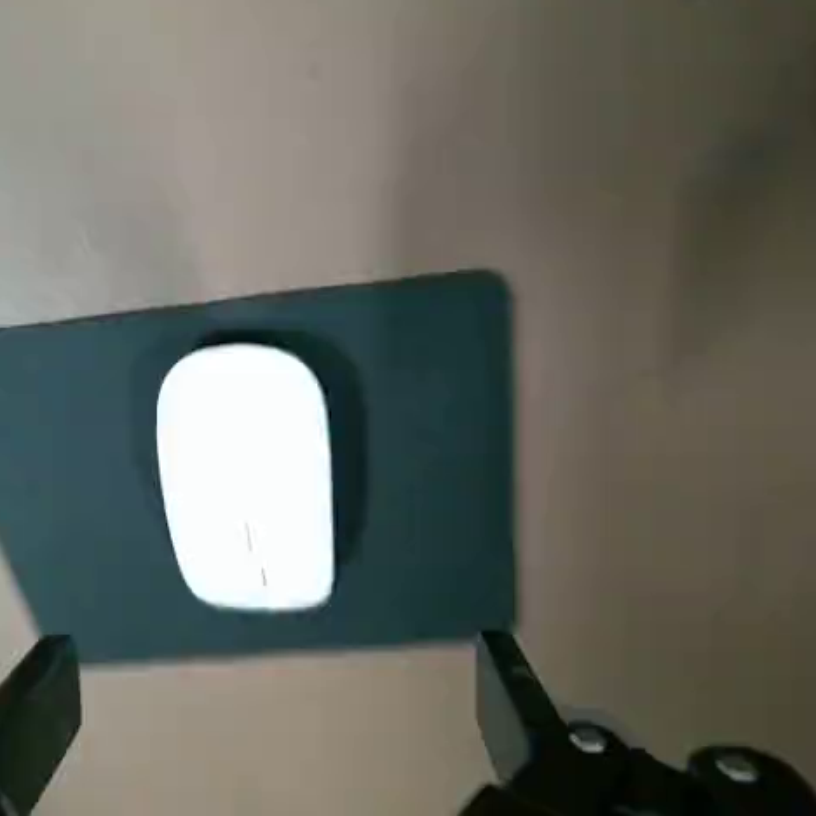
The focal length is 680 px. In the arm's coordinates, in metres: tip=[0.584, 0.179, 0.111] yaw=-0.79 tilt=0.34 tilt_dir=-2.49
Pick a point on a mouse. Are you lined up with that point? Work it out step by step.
Mouse: pixel (248, 471)
Going straight down, the gripper lands at: (306, 449)
Error right in the picture ≈ -0.020 m
Error up in the picture ≈ -0.009 m
Picture right, in the arm's axes = (cos(yaw), sin(yaw)) = (cos(-0.79), sin(-0.79)) = (0.704, -0.710)
Picture up, in the arm's axes = (-sin(yaw), cos(yaw)) = (0.710, 0.704)
Move = error right × picture right + error up × picture up = -0.020 × (0.704, -0.710) + (-0.009) × (0.710, 0.704) = (-0.020, 0.008) m
Goal = tip + move = (0.584, 0.179) + (-0.020, 0.008) = (0.564, 0.187) m
Length of the move = √((-0.020)² + 0.008²) = 0.022 m
Lined up (within 0.02 m)? 0.022 ≥ 0.02, so no
